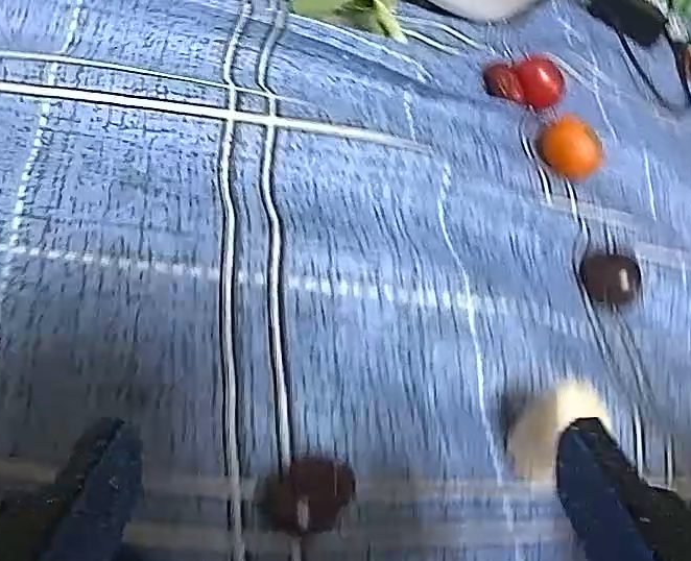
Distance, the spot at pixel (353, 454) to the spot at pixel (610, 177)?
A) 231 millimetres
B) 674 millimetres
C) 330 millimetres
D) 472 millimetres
A)
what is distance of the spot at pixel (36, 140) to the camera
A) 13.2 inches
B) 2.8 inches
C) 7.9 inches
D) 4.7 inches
C)
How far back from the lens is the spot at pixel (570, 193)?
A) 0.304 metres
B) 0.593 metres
A)
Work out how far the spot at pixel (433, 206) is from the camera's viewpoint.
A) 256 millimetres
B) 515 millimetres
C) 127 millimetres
A)
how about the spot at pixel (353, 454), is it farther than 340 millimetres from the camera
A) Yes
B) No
B)
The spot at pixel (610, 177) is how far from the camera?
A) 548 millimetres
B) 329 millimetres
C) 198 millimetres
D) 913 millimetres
B)
